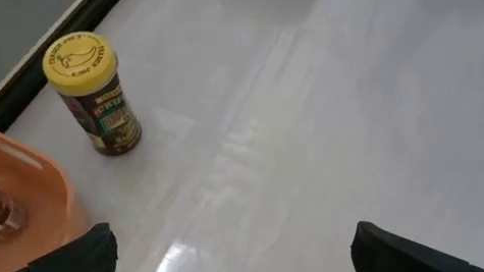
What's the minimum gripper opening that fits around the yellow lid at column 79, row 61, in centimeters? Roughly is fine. That'd be about 5 centimeters.
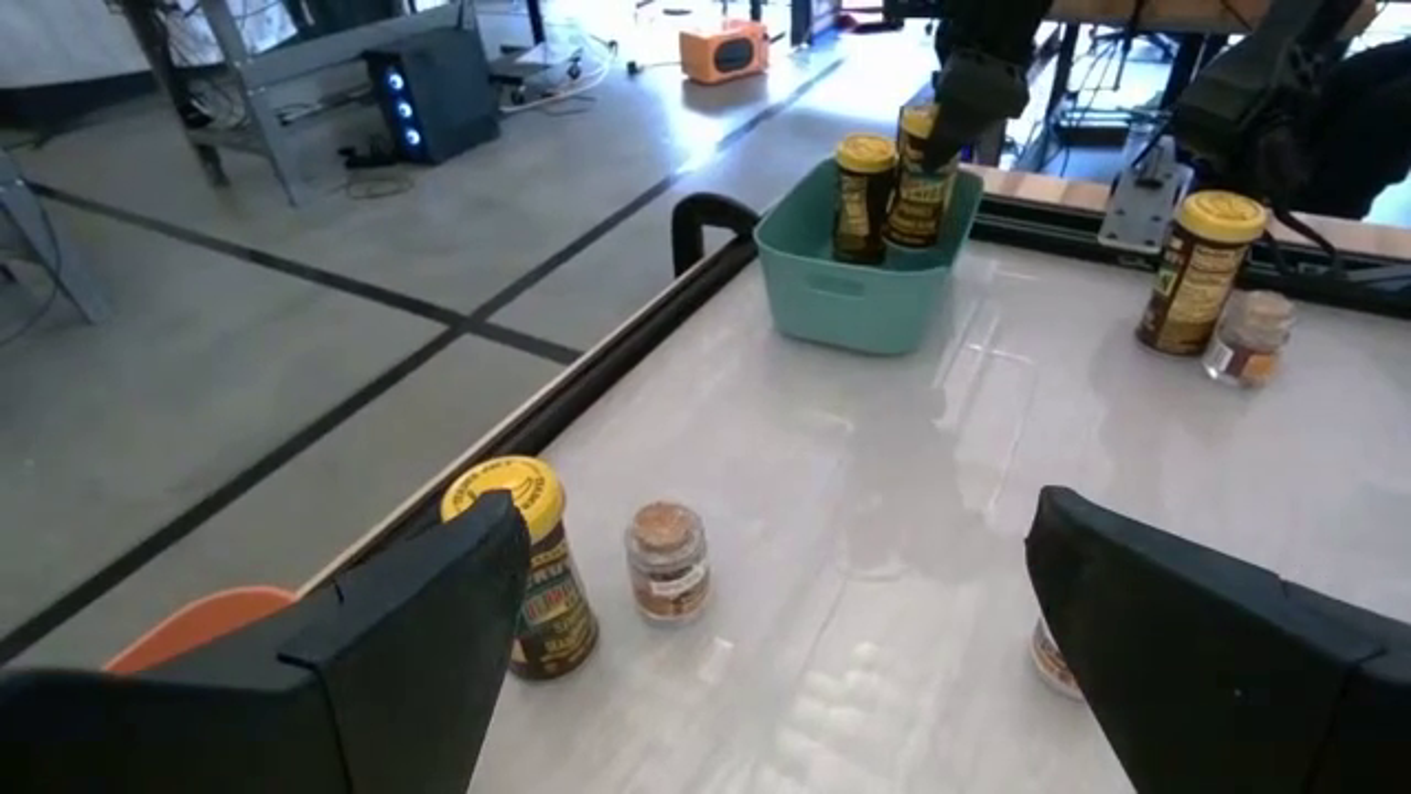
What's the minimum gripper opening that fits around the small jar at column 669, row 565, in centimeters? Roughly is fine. That'd be about 4 centimeters.
